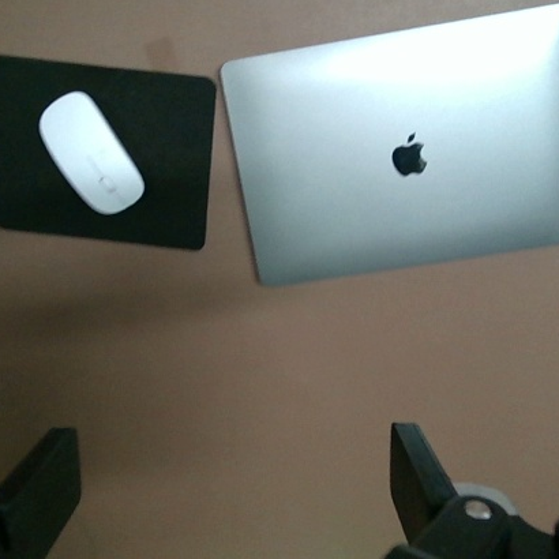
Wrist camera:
The forward offset of the laptop from the gripper's fingertips along the approach axis is 32 cm.
Relative to where the gripper currently aims, the laptop lies 13 cm to the right and 11 cm up.
